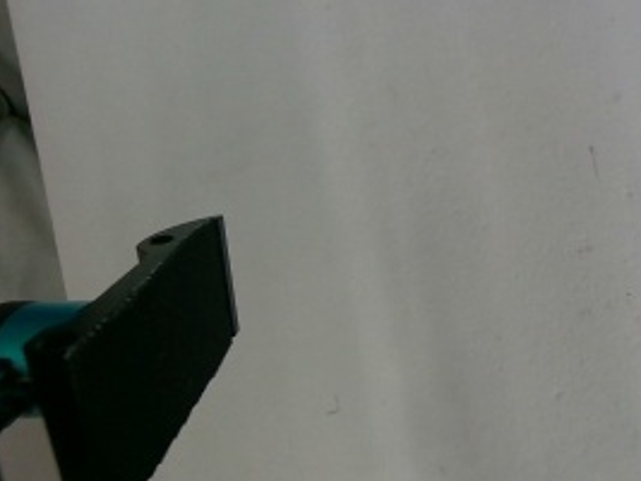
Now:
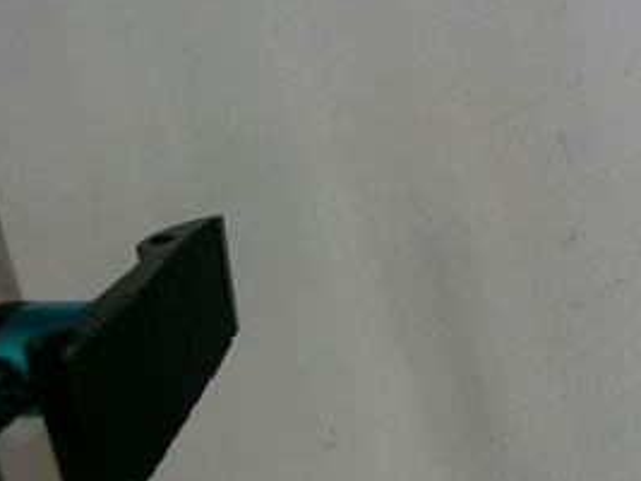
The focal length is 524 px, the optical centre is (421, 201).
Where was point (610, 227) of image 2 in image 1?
[627, 242]
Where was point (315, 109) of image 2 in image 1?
[358, 90]
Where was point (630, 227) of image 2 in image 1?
out of view
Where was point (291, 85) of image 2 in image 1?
[337, 63]
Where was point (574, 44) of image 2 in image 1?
[618, 60]
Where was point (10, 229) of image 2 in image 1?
[50, 168]
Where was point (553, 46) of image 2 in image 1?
[596, 60]
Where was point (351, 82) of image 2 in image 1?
[396, 69]
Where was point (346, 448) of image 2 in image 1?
[348, 418]
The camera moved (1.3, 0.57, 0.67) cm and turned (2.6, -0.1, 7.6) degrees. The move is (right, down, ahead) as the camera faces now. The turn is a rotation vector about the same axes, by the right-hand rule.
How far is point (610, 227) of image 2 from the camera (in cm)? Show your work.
In image 1: (627, 242)
Lens distortion: small
Without the rotation = (627, 242) rotated by (-2.6, 0.1, -7.6) degrees = (634, 238)
Disparity in x = 634 - 610 = 24 px
Pixels from centre = 634 - 421 = 213 px
Depth = (focal length · move right - pixels from centre · move ahead) / disparity = (524 · 1.3 - 213 · 0.67) / 24 = (681.2 - 142.71) / 24 = 538.49 / 24 = 22.4 cm
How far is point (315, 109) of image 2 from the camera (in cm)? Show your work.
In image 1: (358, 90)
Lens distortion: small
Without the rotation = (358, 90) rotated by (-2.6, 0.1, -7.6) degrees = (347, 124)
Disparity in x = 347 - 315 = 32 px
Pixels from centre = 347 - 421 = -74 px
Depth = (focal length · move right - pixels from centre · move ahead) / disparity = (524 · 1.3 - (-74) · 0.67) / 32 = (681.2 - (-49.58)) / 32 = 730.78 / 32 = 22.8 cm
